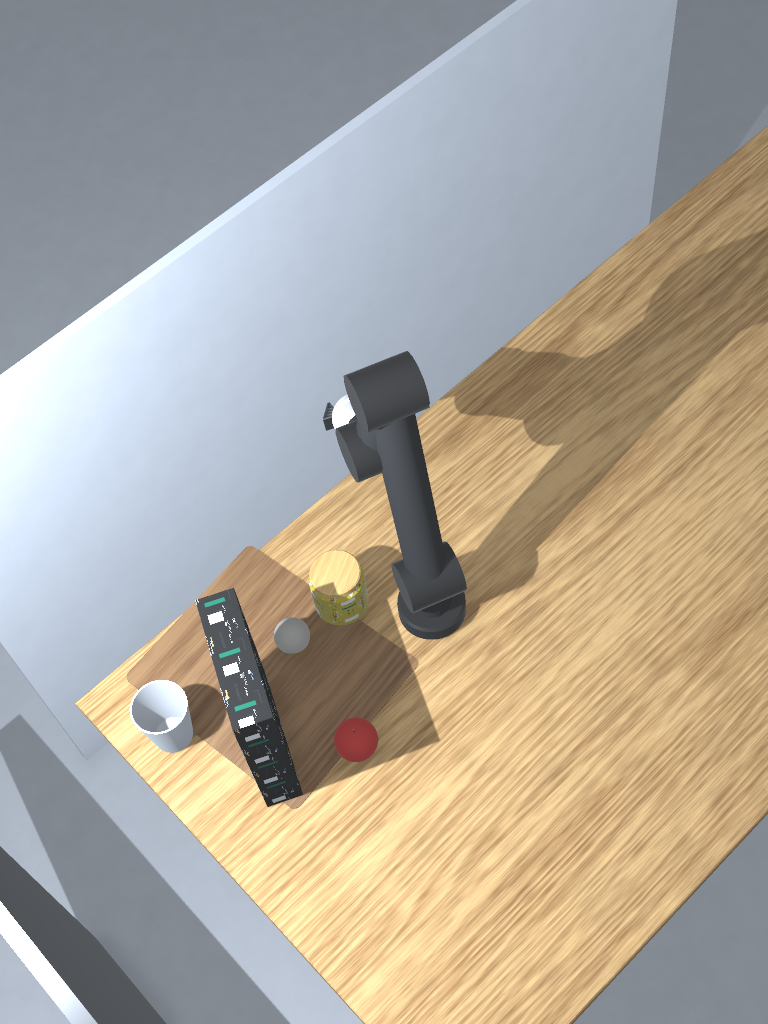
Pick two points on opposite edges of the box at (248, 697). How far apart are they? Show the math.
True size ≈ 6.5 cm
Edges: (225, 705), (270, 691)
Size in the image = sqrt((270 - 225)^2 + (705 - 691)^2) = 47 px
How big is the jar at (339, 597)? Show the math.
True size ≈ 12.5 cm
Edges: (330, 550), (345, 624)
Size in the image = sqrt((345 - 330)^2 + (624 - 550)^2) = 76 px
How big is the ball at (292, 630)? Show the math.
True size ≈ 5.5 cm
Edges: (292, 617), (292, 653)
Size in the image = 653 - 617 = 36 px
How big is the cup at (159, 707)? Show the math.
True size ≈ 11.1 cm
Edges: (140, 688), (191, 739)
Size in the image = sqrt((191 - 140)^2 + (739 - 688)^2) = 72 px
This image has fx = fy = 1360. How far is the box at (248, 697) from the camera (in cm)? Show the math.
Distance from the camera = focal length * true size / size in the image = 1360 * 6.5 / 47 = 188.1 cm
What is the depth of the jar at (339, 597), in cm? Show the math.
Distance from the camera = focal length * true size / size in the image = 1360 * 12.5 / 76 = 223.7 cm
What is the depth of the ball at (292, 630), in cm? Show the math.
Distance from the camera = focal length * true size / size in the image = 1360 * 5.5 / 36 = 207.8 cm
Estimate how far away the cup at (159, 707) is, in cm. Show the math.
Distance from the camera = focal length * true size / size in the image = 1360 * 11.1 / 72 = 209.7 cm
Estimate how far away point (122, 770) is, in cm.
297.7
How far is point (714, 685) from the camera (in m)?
2.06
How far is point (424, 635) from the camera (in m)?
2.12
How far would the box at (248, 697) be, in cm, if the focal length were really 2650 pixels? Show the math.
Distance from the camera = focal length * true size / size in the image = 2650 * 6.5 / 47 = 366.5 cm
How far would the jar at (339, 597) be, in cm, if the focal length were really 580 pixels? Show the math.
Distance from the camera = focal length * true size / size in the image = 580 * 12.5 / 76 = 95.4 cm
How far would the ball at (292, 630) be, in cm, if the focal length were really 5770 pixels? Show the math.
Distance from the camera = focal length * true size / size in the image = 5770 * 5.5 / 36 = 881.5 cm
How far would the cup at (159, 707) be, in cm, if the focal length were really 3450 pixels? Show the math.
Distance from the camera = focal length * true size / size in the image = 3450 * 11.1 / 72 = 531.9 cm
